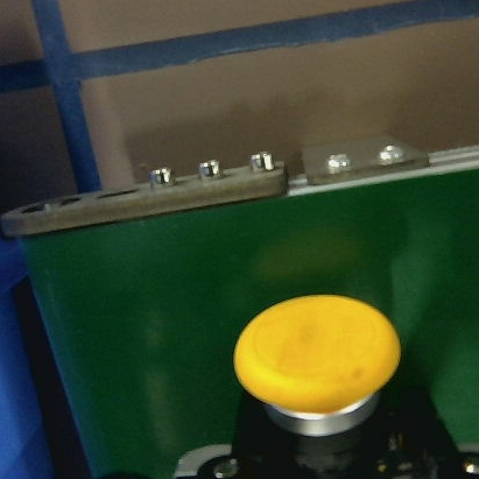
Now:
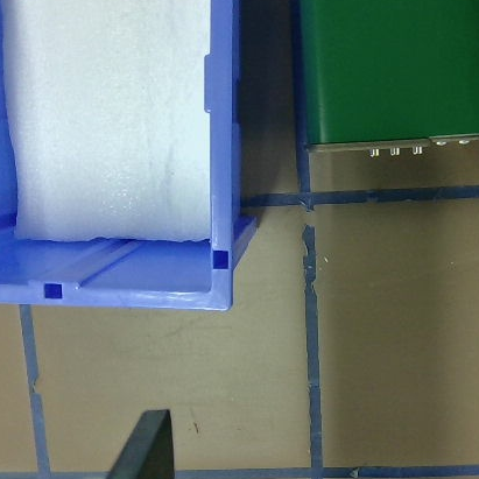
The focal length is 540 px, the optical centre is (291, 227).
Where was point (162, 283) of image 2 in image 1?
out of view
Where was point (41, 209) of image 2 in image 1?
out of view
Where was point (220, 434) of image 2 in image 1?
out of view
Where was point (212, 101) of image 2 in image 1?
out of view
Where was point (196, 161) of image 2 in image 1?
out of view
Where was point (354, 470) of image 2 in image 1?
out of view
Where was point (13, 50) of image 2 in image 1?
out of view
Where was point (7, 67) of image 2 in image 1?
out of view
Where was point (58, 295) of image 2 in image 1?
out of view
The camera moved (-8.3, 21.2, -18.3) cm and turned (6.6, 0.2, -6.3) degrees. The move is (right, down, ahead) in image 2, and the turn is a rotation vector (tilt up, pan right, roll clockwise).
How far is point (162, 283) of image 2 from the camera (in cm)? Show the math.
Match in image 1: out of view, so can't triangulate
Depth by eye ≈ 31.5 cm
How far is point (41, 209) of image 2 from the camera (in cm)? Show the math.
Match in image 1: out of view, so can't triangulate
Depth by eye ≈ 40.6 cm
